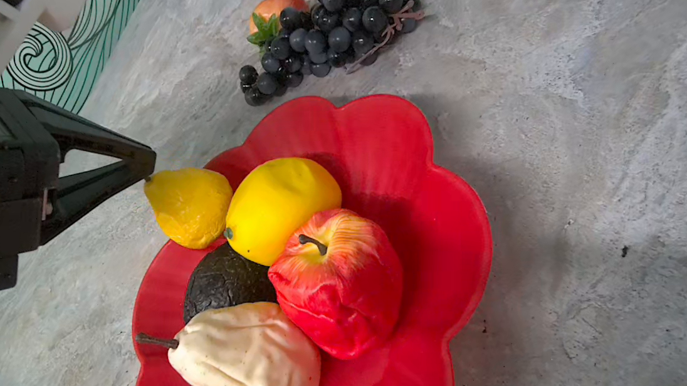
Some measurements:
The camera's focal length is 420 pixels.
**Would turning the camera to the left make the wrinkled yellow plastic pear at (189, 207) drift toward the edge of the frame?**
No.

**If the red plastic apple's image x-coordinate (increasing rightward) were mistakenly reported using the dark wrinkled avocado's, would the value be too large or too small?**
Too small.

**Would a coin placed midway between the red plastic apple and the dark wrinkled avocado be on the right of the dark wrinkled avocado in the photo?**
Yes.

